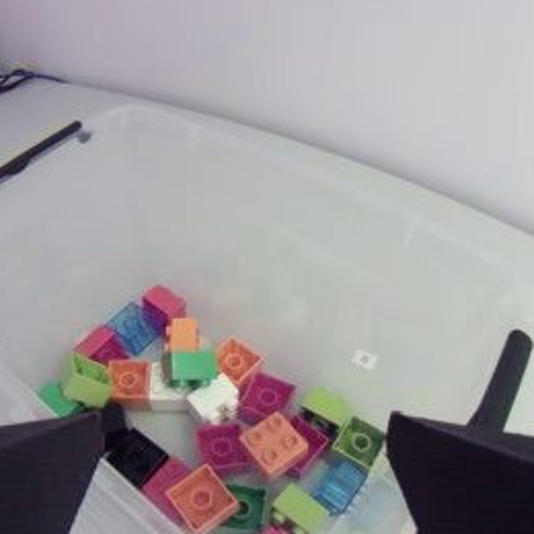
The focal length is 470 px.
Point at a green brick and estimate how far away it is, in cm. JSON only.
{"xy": [89, 389], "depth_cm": 30.4}
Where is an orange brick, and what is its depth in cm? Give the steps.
Location: (276, 444)
Opposite edges: (257, 423), (290, 465)
Apparent size = sqrt((290 - 257)^2 + (465 - 423)^2) = 53 px
Actual size: about 3.4 cm
Depth = focal length * actual size / apparent size = 470 * 3.4 / 53 = 30.2 cm
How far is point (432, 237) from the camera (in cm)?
20.9
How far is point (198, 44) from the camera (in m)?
0.564
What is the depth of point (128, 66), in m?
0.653
